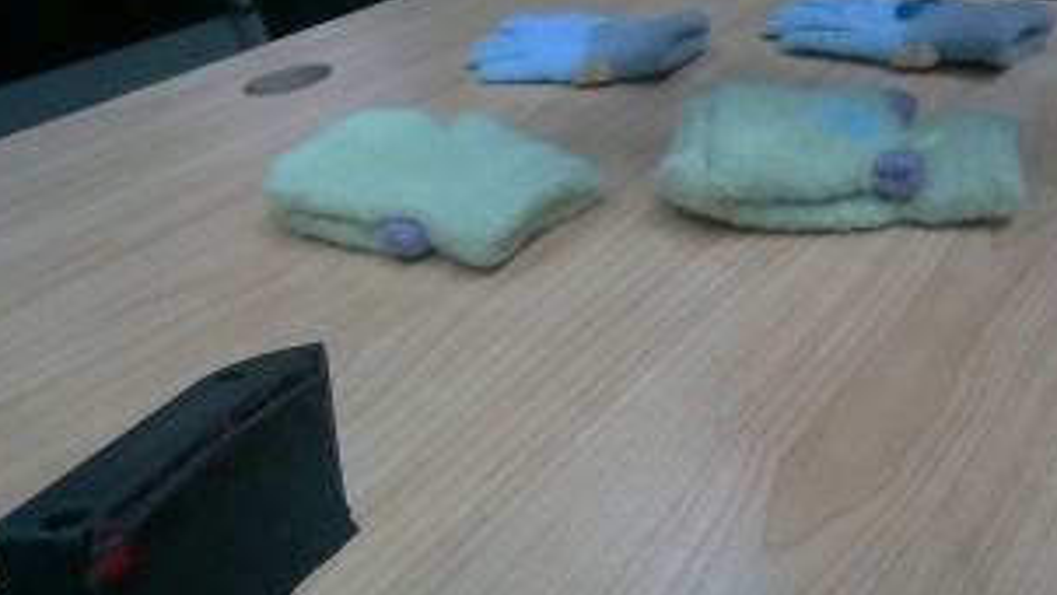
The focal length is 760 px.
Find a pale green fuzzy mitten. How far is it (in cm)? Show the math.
Location: (407, 183)
Endpoints: (273, 163), (585, 206)
Size in pixels = sqrt((585 - 273)^2 + (206 - 163)^2) = 315 px
Real size ≈ 11.6 cm
Depth = focal length * real size / size in pixels = 760 * 11.6 / 315 = 28.0 cm
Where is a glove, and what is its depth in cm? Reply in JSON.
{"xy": [544, 47], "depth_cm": 39.0}
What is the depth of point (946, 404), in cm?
17.9
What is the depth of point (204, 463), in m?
0.066
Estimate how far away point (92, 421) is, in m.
0.207
